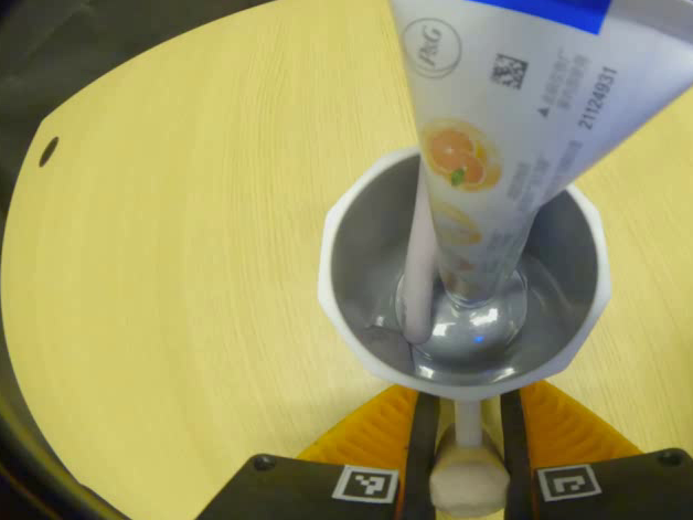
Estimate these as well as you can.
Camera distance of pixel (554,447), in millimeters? ~69mm
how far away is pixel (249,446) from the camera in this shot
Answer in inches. ~7in
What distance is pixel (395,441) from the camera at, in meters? ~0.09m
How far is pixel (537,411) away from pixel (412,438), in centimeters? ~4cm
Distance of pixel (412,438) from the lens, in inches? ~3in
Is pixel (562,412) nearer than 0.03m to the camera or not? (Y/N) N
